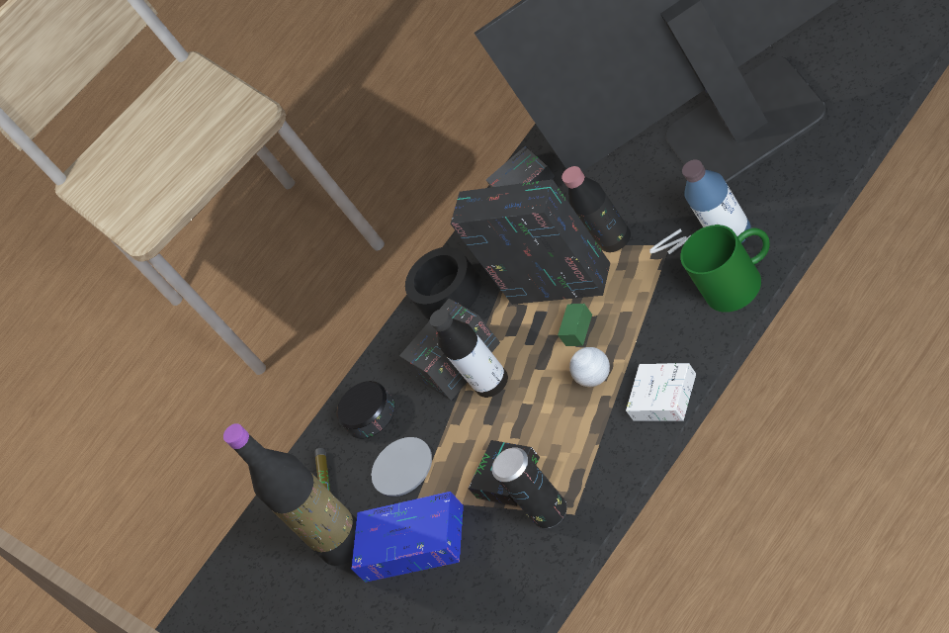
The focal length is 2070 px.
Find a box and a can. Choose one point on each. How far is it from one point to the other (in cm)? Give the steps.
Box: pixel (660, 392), depth ≈ 284.3 cm
Can: pixel (365, 409), depth ≈ 307.6 cm
Gap in the image plane ≈ 42.0 cm
Depth gap = 307.6 - 284.3 = 23.3 cm
Distance = √(gap in the image plane² + depth gap²) = √(42.0² + 23.3²) = 48.0 cm
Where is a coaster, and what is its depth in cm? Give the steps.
Location: (401, 467)
Edge pixels: (377, 490), (425, 443)
Size in pixels = √((425 - 377)² + (490 - 443)²) = 67 px
Real size ≈ 9.8 cm
Depth = focal length · real size / size in pixels = 2070 · 9.8 / 67 = 302.8 cm
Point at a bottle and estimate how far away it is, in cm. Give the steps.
Location: (713, 199)
Edge pixels: (693, 211), (729, 188)
Size in pixels = √((729 - 693)² + (211 - 188)²) = 43 px
Real size ≈ 5.9 cm
Depth = focal length · real size / size in pixels = 2070 · 5.9 / 43 = 284.0 cm
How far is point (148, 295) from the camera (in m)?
4.872
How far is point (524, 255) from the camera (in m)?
2.995
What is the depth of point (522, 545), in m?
2.837
